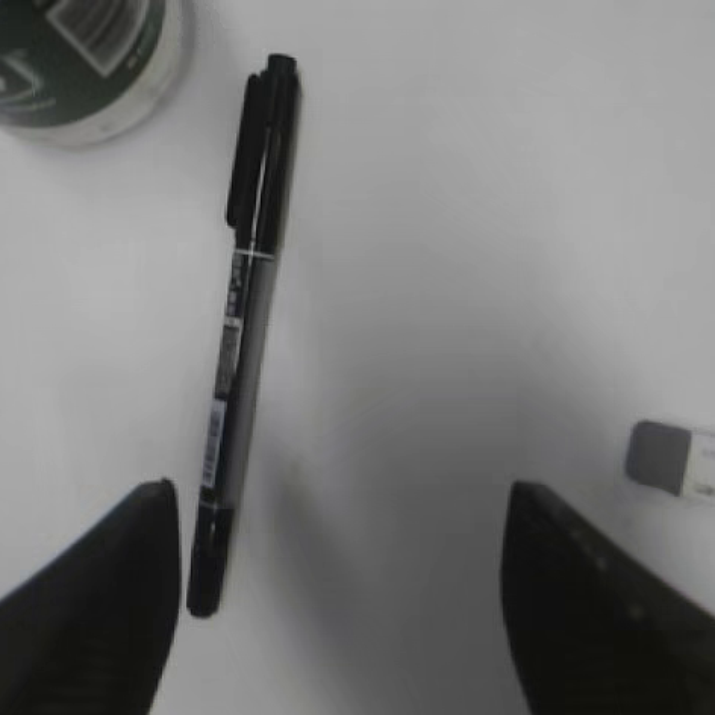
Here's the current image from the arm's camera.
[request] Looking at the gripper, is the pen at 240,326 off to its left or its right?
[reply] left
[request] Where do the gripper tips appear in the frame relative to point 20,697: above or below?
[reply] above
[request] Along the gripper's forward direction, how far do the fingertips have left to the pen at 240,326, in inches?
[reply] 2.8in
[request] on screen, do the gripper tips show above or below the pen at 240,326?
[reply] below
